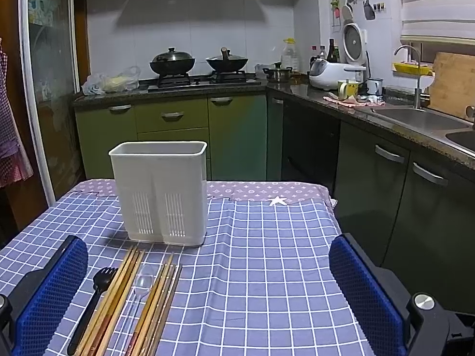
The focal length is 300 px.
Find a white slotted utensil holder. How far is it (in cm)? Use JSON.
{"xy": [162, 196], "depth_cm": 44.5}
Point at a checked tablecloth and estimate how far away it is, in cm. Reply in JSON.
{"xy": [256, 298], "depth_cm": 35.1}
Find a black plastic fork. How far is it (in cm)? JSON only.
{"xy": [92, 305], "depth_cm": 34.0}
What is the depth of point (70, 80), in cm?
182.7
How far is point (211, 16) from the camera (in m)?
2.227
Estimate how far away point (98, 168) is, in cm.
196.9
